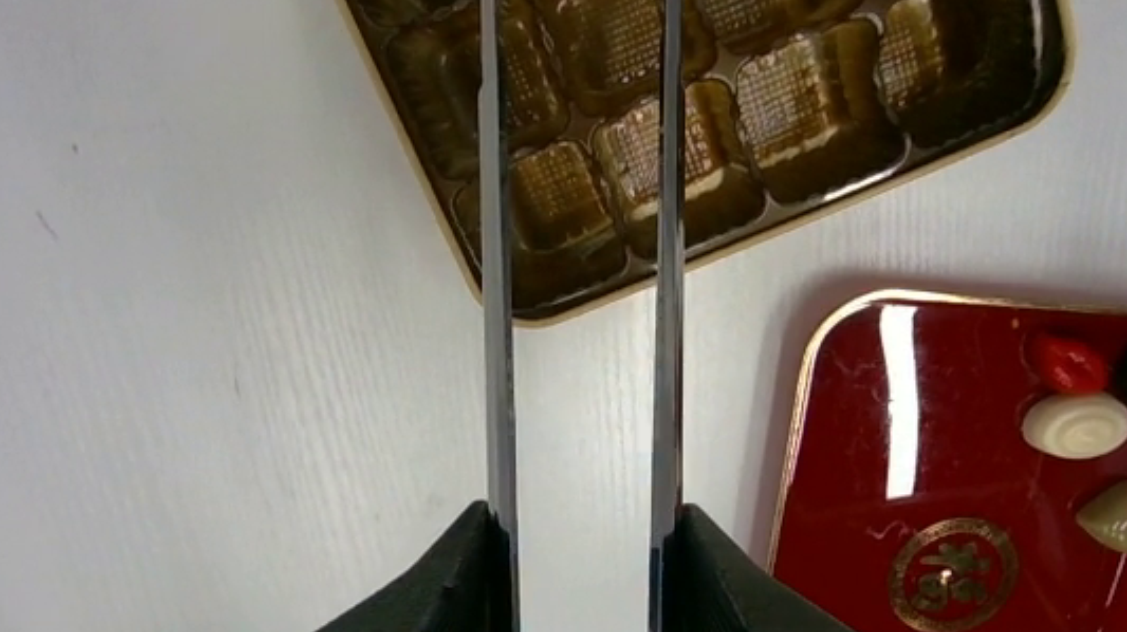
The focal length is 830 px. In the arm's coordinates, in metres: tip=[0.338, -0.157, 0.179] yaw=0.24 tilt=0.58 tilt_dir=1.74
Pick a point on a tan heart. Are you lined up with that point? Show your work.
Tan heart: at (1115, 518)
Spot straight below the gripper: (567, 344)
Error right in the image ~ 0.215 m
Error up in the image ~ -0.068 m
Image right, in the arm's axes = (cos(yaw), sin(yaw)) = (cos(0.24), sin(0.24)) = (0.971, 0.238)
Image up, in the arm's axes = (-sin(yaw), cos(yaw)) = (-0.238, 0.971)
Move = error right * image right + error up * image up = 0.215 * (0.971, 0.238) + (-0.068) * (-0.238, 0.971) = (0.225, -0.015) m
New position = tip + move = (0.338, -0.157) + (0.225, -0.015) = (0.563, -0.172) m
Distance to move = sqrt(0.225**2 + (-0.015)**2) = 0.225 m
Lined up (within 0.02 m)? 0.225 >= 0.02, so no
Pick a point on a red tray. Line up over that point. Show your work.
Red tray: at (912, 476)
Spot straight below the gripper: (567, 344)
Error right in the image ~ 0.134 m
Error up in the image ~ -0.052 m
Image right, in the arm's axes = (cos(yaw), sin(yaw)) = (cos(0.24), sin(0.24)) = (0.971, 0.238)
Image up, in the arm's axes = (-sin(yaw), cos(yaw)) = (-0.238, 0.971)
Move = error right * image right + error up * image up = 0.134 * (0.971, 0.238) + (-0.052) * (-0.238, 0.971) = (0.142, -0.019) m
New position = tip + move = (0.338, -0.157) + (0.142, -0.019) = (0.480, -0.176) m
Distance to move = sqrt(0.142**2 + (-0.019)**2) = 0.143 m
Lined up before moving (within 0.02 m)? 0.143 >= 0.02, so no
